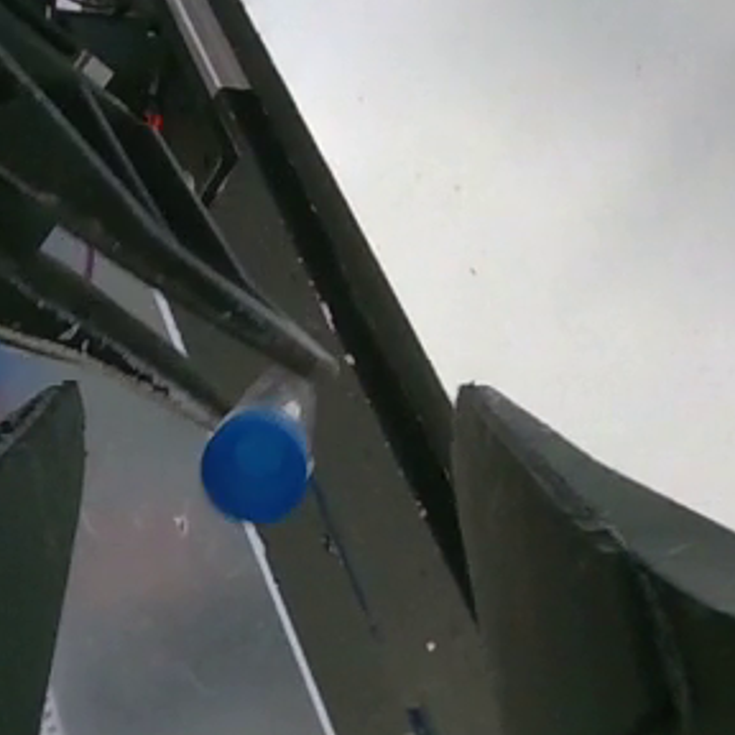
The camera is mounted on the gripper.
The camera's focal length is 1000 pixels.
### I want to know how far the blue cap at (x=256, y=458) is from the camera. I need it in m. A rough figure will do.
Around 0.12 metres

